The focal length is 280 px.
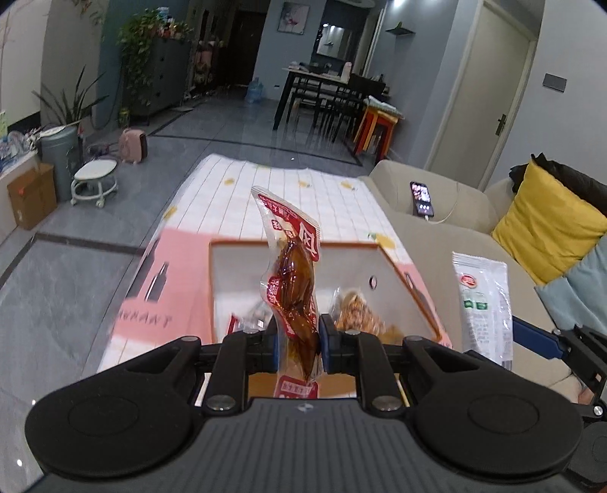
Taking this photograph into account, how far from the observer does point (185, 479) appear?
3.5 cm

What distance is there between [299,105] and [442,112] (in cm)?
277.0

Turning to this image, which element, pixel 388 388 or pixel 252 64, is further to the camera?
pixel 252 64

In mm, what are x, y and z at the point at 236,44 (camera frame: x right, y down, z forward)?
(-1314, -3972, 4189)

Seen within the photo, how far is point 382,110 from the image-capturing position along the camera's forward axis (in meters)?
2.306

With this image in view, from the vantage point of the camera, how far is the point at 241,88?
4739 mm

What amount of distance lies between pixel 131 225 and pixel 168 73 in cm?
239.3

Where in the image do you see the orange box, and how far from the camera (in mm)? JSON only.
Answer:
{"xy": [242, 280], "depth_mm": 455}

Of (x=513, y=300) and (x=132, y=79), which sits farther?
(x=132, y=79)

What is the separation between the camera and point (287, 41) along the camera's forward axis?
370.0cm

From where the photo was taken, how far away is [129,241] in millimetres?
1054

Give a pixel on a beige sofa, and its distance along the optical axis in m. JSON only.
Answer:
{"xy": [448, 227], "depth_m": 0.910}

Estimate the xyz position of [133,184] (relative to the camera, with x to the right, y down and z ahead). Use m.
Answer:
(-1.018, -0.411, 1.423)

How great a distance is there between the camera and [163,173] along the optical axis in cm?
160.1

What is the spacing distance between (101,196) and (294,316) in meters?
1.488

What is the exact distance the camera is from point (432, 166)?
239.2cm

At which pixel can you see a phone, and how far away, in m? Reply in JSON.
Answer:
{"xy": [421, 197], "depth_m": 0.955}

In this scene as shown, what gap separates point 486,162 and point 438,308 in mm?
2627

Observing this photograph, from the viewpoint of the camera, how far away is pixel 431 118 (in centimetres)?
210.2

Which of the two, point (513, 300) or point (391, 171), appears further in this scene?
point (391, 171)
